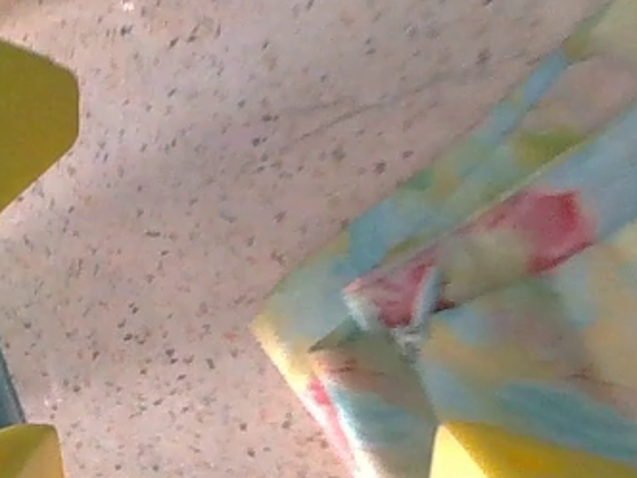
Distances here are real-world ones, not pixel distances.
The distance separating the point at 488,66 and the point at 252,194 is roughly 83 mm.
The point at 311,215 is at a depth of 227 mm.
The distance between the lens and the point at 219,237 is 246 mm.
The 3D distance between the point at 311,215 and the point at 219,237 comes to 37 mm.
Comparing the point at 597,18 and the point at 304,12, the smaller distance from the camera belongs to the point at 597,18.
